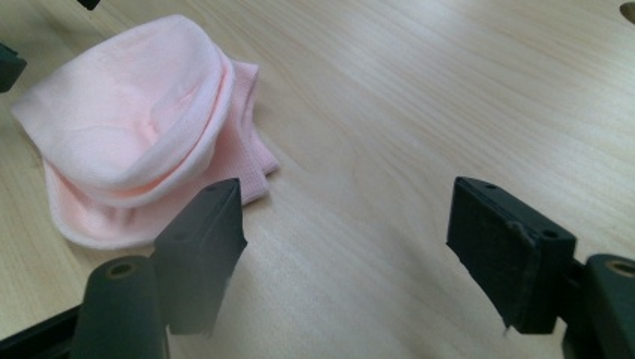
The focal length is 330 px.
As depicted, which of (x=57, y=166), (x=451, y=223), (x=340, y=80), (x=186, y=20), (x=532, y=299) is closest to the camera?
(x=532, y=299)

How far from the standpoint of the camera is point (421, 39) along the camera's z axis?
0.202 m

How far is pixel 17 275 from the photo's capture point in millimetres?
108

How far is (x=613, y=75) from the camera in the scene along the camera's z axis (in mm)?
191

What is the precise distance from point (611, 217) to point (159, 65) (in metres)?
0.200

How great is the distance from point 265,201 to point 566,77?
189 mm

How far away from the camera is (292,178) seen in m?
0.136

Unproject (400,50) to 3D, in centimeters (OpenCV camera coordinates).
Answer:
(5.0, -7.7, 19.3)

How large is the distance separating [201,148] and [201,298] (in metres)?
0.053

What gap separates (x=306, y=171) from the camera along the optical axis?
13.8 cm

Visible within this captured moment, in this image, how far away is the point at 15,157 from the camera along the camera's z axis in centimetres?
13.5

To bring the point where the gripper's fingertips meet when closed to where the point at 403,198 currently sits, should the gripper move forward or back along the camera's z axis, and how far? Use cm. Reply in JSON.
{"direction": "forward", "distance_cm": 2.1}

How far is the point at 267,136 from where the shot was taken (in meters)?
0.148

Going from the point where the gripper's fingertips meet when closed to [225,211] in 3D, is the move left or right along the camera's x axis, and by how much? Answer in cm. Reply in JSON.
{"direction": "left", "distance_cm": 3.1}

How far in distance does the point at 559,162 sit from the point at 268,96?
0.463 feet

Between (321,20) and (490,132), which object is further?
(321,20)

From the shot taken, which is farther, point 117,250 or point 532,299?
point 117,250

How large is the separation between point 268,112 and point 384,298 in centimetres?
9.8

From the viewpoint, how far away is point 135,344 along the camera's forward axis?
4.5 centimetres

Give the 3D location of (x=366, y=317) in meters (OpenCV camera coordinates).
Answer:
(0.016, 0.045, 0.106)

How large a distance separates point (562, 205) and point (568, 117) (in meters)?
0.060

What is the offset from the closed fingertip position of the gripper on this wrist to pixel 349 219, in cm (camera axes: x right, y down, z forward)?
(0.4, 0.9, 1.4)

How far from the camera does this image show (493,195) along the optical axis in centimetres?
8.1

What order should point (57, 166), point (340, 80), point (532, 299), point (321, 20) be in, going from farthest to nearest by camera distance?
point (321, 20), point (340, 80), point (57, 166), point (532, 299)

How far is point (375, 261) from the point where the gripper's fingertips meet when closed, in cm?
2.6

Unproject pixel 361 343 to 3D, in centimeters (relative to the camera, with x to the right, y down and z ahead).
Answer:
(1.4, 5.2, 10.2)

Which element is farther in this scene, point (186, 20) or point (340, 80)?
point (340, 80)
